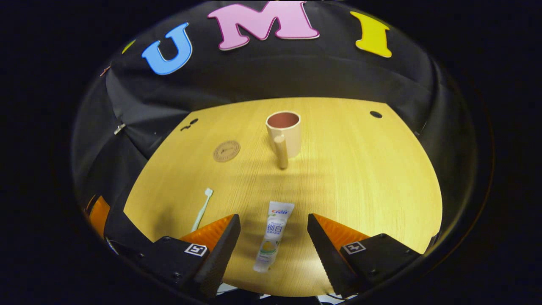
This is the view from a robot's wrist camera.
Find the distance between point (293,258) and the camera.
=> I'd estimate 16.9 cm.
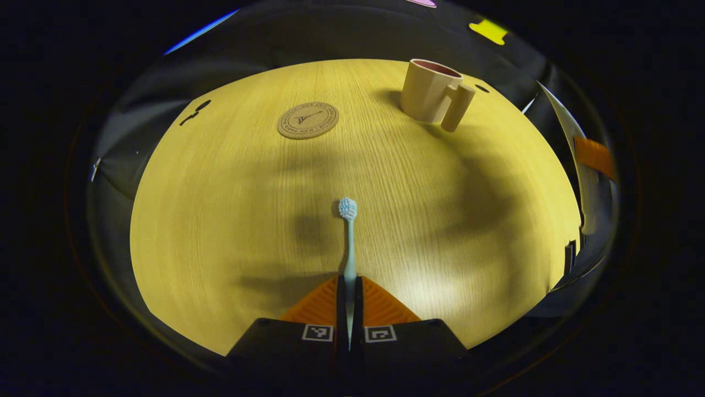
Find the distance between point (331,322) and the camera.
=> I'd estimate 7.3 cm.
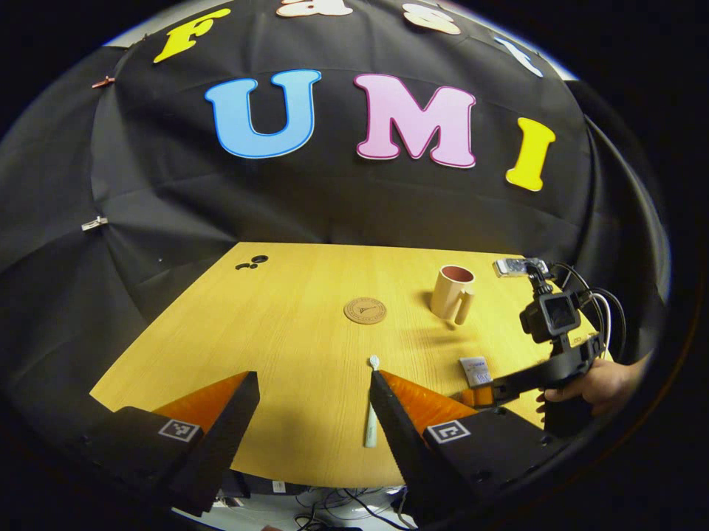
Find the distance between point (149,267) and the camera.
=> I'd estimate 57.2 cm.
